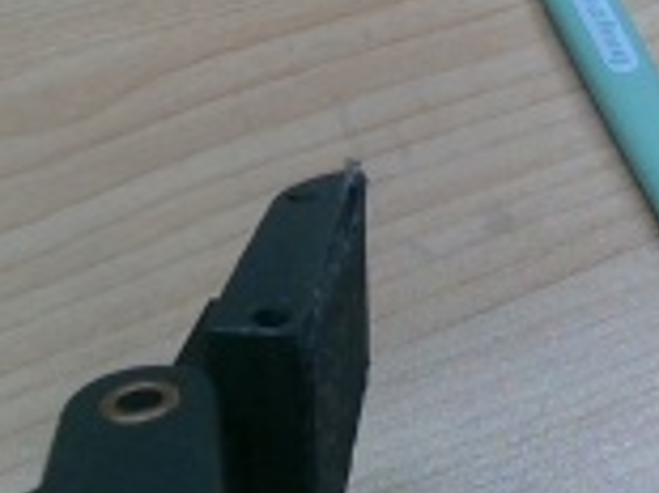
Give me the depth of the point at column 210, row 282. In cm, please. about 17 cm
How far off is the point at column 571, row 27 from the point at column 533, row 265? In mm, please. about 54 mm
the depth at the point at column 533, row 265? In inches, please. about 7 in
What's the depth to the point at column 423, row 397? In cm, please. about 16 cm
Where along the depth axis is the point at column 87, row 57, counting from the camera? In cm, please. about 20 cm
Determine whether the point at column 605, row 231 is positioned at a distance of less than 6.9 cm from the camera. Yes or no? no
